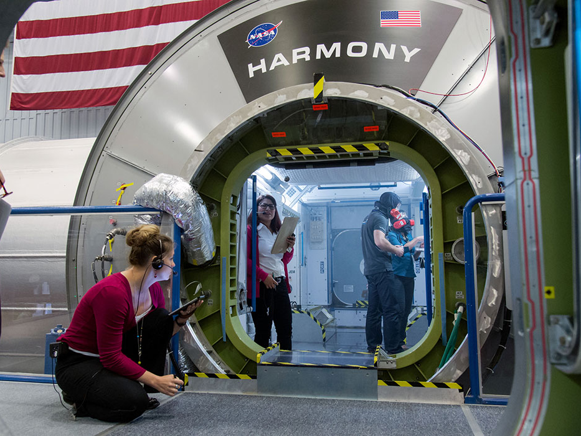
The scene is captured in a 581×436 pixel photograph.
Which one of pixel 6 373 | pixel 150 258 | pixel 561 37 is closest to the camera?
pixel 561 37

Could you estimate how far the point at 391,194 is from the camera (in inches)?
206

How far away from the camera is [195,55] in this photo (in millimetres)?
3536

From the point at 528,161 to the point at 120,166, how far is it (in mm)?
3063

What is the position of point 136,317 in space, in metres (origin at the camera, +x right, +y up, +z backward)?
(-0.91, -0.59, -2.63)

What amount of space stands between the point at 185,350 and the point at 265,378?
70cm

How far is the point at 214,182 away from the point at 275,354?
1.49 metres

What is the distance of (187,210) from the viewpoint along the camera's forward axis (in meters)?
3.02

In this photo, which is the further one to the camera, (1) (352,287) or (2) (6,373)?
(1) (352,287)

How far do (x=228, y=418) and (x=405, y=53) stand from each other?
8.66 ft

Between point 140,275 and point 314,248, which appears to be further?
point 314,248

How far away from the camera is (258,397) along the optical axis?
281cm

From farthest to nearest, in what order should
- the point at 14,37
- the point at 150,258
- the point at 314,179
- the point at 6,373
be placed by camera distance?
the point at 314,179, the point at 14,37, the point at 6,373, the point at 150,258

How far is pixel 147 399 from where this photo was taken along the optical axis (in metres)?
2.36

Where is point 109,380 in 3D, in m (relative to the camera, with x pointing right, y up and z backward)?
(-0.94, -0.85, -2.31)

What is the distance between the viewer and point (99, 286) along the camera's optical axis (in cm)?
234

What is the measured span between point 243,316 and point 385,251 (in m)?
2.09

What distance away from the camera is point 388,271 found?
494 centimetres

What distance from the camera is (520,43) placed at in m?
1.17

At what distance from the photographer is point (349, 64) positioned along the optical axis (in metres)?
3.22

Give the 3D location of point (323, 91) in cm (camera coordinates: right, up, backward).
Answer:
(23, 88, -309)

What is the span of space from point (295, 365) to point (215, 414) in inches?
23.9

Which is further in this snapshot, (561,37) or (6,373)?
(6,373)
